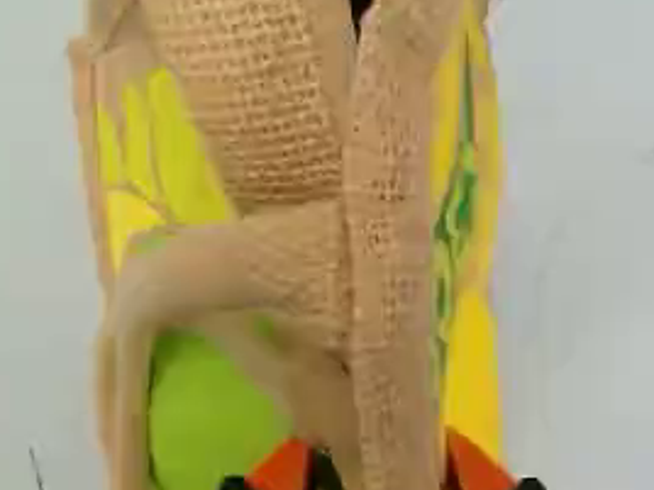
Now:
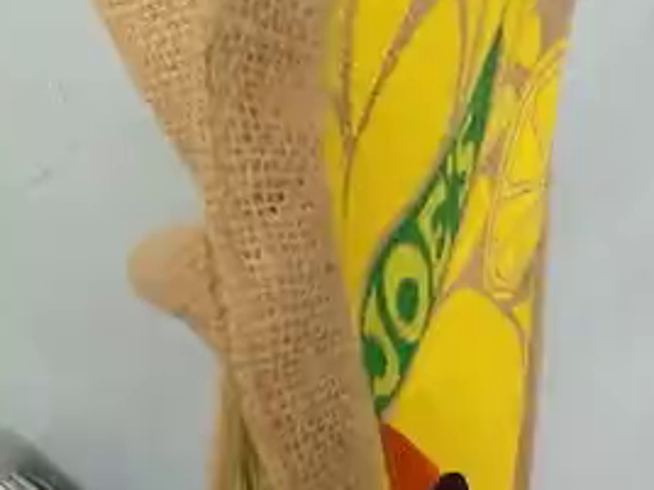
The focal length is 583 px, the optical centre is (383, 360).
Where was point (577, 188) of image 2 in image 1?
[514, 350]
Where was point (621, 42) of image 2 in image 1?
[607, 176]
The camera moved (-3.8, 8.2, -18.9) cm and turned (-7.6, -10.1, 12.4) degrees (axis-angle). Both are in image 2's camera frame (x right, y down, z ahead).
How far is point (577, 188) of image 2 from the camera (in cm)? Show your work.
In image 1: (514, 350)
Lens distortion: small
Corrected for the turn = (514, 350) rotated by (7.6, 10.1, -12.4) degrees = (615, 228)
Parallax in y = 228 - 188 = 40 px
Pixels from centre = 228 - 360 = -132 px
Depth = (focal length * move down - pixels from centre * move ahead) / parallax = (583 * 8.2 - (-132) * (-18.9)) / 40 = (4780.6 - 2494.8) / 40 = 2285.8 / 40 = 57.1 cm
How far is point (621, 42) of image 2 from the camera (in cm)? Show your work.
In image 1: (607, 176)
Lens distortion: small
Corrected for the turn = (607, 176) rotated by (7.6, 10.1, -12.4) degrees = (690, 3)
Parallax in x = 690 - 621 = 69 px
Pixels from centre = 690 - 383 = 307 px
Depth = (focal length * move right - pixels from centre * move ahead) / parallax = (583 * (-3.8) - 307 * (-18.9)) / 69 = (-2215.4 - (-5802.3)) / 69 = 3586.9 / 69 = 52.0 cm
